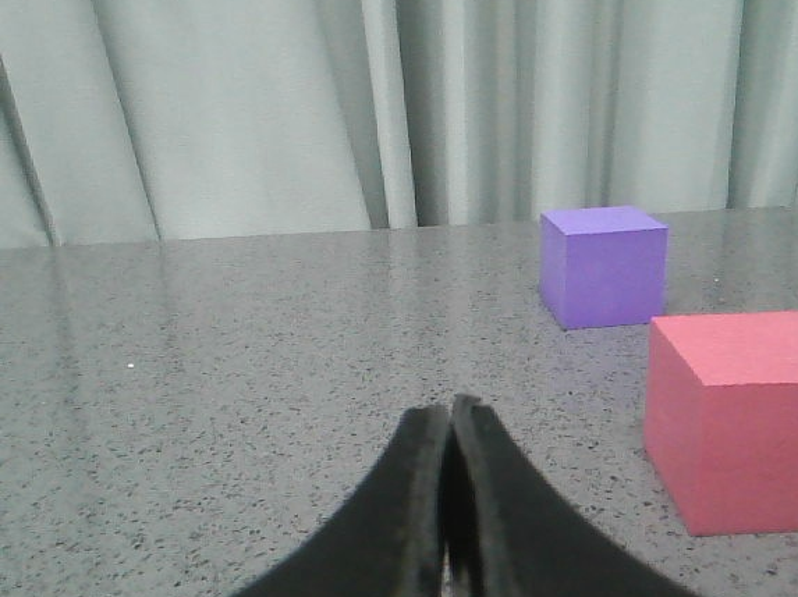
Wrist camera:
- Trimming the picture strip by strip from its bottom, does the pink cube at (766, 418) survive longer than the purple cube at (602, 274)?
- No.
- Is the pink cube at (766, 418) lost if only the left half of the frame is kept?
- Yes.
- To stop the pink cube at (766, 418) from being pushed sideways into the purple cube at (602, 274), which side of the pink cube at (766, 418) should a stopper go on, right or left, as the camera sees it?
- Left.
- Suppose the purple cube at (602, 274) gets flicked horizontally so it crosses the whole picture before leaving. Does it go left or right?
- Left.
